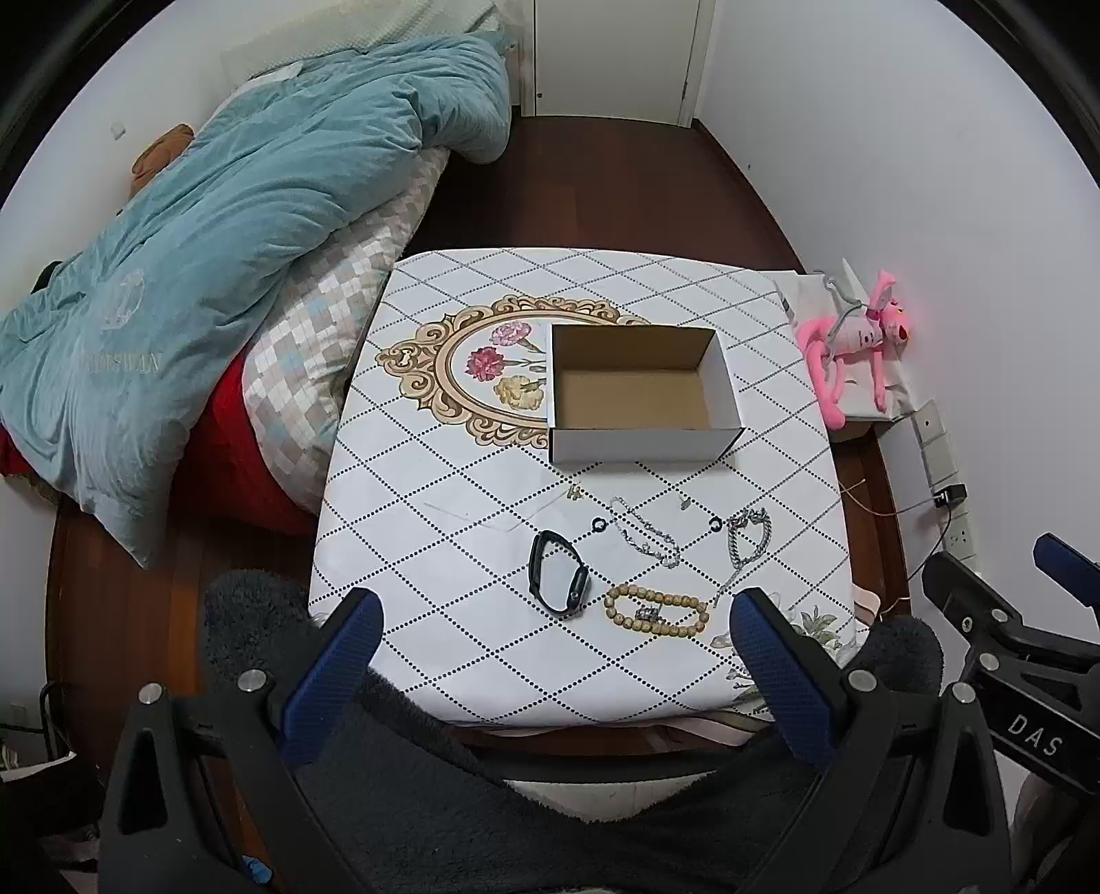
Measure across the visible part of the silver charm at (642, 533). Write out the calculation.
True span ≈ 8.2 cm
Edges: (612, 510), (679, 563)
Apparent span = √((679 - 612)² + (563 - 510)²) = 85 px
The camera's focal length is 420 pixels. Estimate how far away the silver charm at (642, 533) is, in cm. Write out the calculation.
Depth = focal length × true span / apparent span = 420 × 8.2 / 85 = 40.5 cm
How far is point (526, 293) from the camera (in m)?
0.508
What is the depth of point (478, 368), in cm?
46.0
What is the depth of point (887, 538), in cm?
79.0
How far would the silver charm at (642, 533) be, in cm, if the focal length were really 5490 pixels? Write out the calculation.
Depth = focal length × true span / apparent span = 5490 × 8.2 / 85 = 529.6 cm
